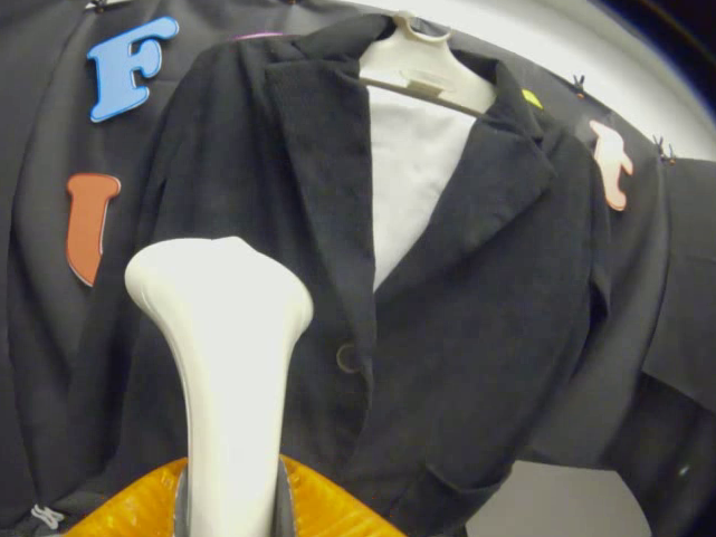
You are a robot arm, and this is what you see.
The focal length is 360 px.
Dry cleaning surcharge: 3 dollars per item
Please tell me the depth of the white garment steamer at (223, 357) as seen from the camera.
11.7 centimeters.

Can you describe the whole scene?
A black blazer with one visible button hangs on a pale hanger in front of dark cloth, with colourful letter shapes around it. A smooth white object with a wide head stands up in the foreground, between orange-yellow parts at the bottom edge. A white wall shows at the top right.

From where this photo was taken, how far away is the dark jacket at (464, 312)?
23.4 centimeters.

Is the camera closer to pixel (139, 126) than to pixel (423, 389)?
No.

How far apart, point to point, are the white garment steamer at (223, 357) and the dark jacket at (464, 312)?
16.7 centimeters.

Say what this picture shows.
A dark blazer hangs on a pale hanger, with a smooth white object that looks like a handheld steamer in front of it.

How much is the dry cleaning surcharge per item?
3 dollars

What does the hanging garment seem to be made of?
Woven fabric

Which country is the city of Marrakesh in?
Marrakesh is in Morocco.

